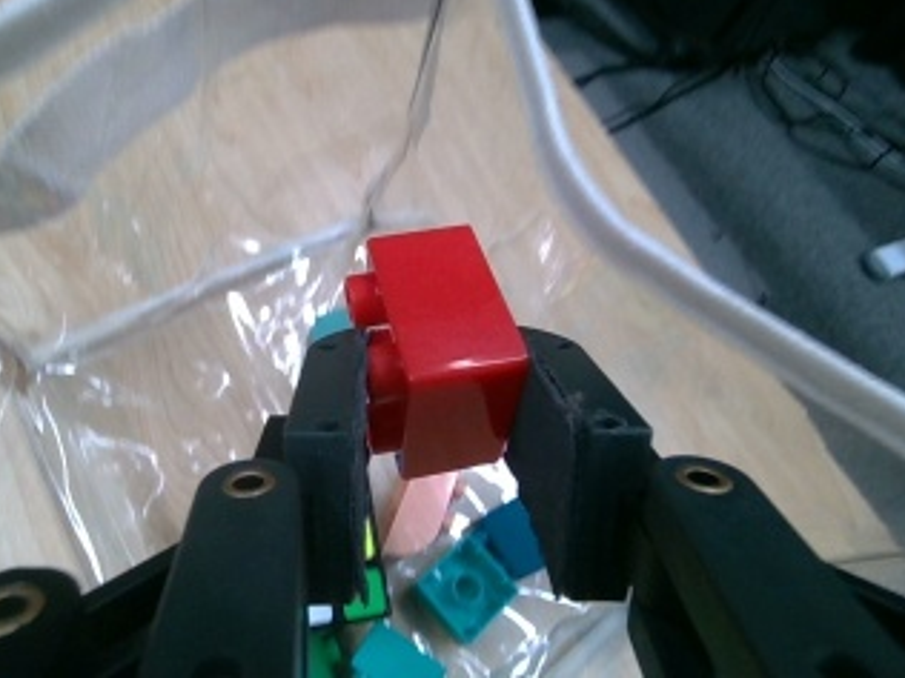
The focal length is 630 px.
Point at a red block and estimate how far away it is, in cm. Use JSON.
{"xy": [425, 304], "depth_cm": 9.9}
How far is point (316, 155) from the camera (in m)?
0.368
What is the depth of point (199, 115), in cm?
36.4
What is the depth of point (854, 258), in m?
1.330
